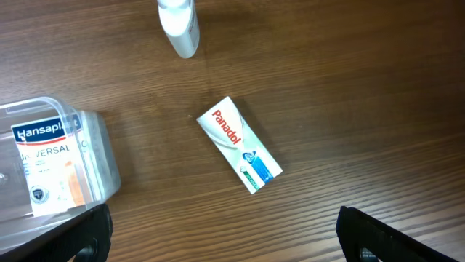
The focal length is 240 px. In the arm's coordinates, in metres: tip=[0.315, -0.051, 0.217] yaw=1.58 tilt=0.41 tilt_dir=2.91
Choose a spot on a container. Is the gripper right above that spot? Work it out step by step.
Container: at (60, 175)
Spot straight below the gripper: (213, 151)
Error right in the picture ≈ -0.174 m
Error up in the picture ≈ -0.022 m
Picture right, in the arm's axes = (cos(yaw), sin(yaw)) = (cos(1.58), sin(1.58)) = (-0.009, 1.000)
Picture up, in the arm's axes = (-sin(yaw), cos(yaw)) = (-1.000, -0.009)
Move = error right × picture right + error up × picture up = -0.174 × (-0.009, 1.000) + (-0.022) × (-1.000, -0.009) = (0.024, -0.174) m
Target = tip + move = (0.315, -0.051) + (0.024, -0.174) = (0.339, -0.225) m
Distance to move = √(0.024² + (-0.174)²) = 0.176 m
Lined up (within 0.02 m)? 0.176 ≥ 0.02, so no
